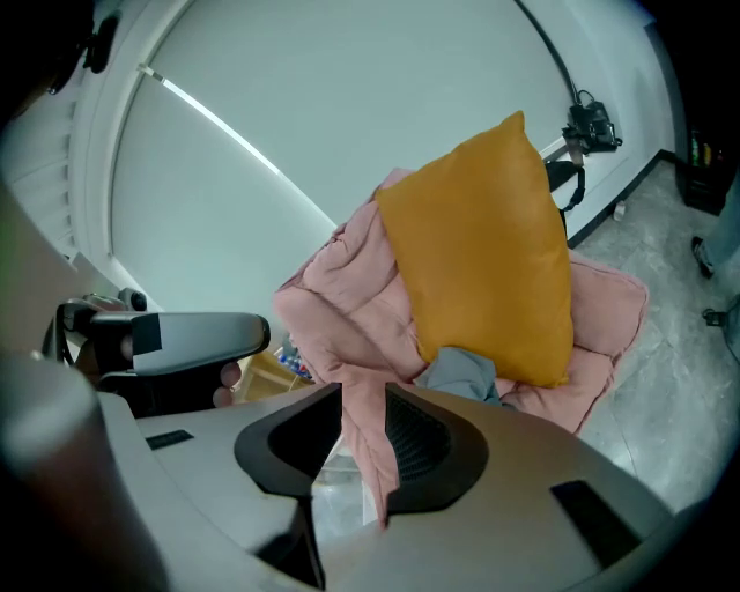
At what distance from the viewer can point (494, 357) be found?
28.6 centimetres

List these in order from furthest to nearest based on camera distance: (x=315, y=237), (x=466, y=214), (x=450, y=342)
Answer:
(x=315, y=237) > (x=450, y=342) > (x=466, y=214)

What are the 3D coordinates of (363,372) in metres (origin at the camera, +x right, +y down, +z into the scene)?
(-0.012, 0.194, 0.430)

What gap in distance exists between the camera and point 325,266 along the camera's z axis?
528 millimetres

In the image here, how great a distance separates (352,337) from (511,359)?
40.0 centimetres

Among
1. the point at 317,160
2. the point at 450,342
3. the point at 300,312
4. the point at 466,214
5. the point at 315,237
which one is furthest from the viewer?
the point at 315,237

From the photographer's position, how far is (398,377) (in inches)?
18.94

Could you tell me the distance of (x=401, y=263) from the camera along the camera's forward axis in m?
0.404

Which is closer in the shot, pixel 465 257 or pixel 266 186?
pixel 465 257

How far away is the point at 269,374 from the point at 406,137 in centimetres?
152.7

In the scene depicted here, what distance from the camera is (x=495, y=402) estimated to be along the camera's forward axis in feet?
1.002

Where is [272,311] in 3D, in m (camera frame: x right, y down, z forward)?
(-0.675, 0.098, 1.137)

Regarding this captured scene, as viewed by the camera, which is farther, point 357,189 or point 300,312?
point 357,189

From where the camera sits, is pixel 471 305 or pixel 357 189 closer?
pixel 471 305

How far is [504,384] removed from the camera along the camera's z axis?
0.340 meters

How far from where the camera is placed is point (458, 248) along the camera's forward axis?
0.278m

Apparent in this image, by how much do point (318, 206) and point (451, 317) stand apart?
0.699 meters

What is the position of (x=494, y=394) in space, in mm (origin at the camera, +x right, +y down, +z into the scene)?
(293, 227, 324)

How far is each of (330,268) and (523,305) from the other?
1.592 ft

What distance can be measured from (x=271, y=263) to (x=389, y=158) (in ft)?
2.672

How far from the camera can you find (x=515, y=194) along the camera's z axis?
19.2 centimetres

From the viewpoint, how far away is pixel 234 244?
844 millimetres

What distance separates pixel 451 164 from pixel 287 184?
74.5 centimetres
